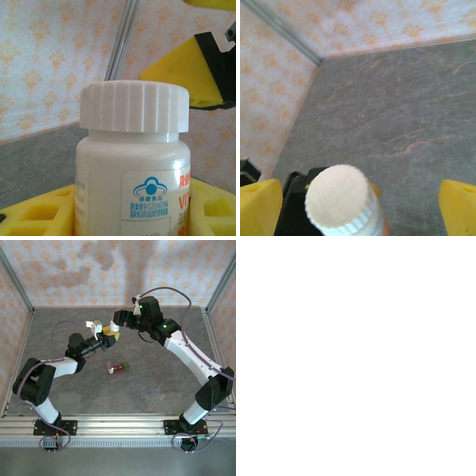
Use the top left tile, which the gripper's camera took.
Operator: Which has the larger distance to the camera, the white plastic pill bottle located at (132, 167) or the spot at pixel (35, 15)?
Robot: The spot at pixel (35, 15).
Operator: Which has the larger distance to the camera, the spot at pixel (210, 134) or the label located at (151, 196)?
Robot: The spot at pixel (210, 134).
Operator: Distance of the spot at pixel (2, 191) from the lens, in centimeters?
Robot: 37 cm, roughly.
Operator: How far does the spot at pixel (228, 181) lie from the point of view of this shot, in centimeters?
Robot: About 65 cm from the camera.
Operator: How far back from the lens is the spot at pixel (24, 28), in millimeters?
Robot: Roughly 447 mm from the viewpoint.
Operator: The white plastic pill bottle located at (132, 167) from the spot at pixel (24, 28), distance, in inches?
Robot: Around 20 in, point to point.
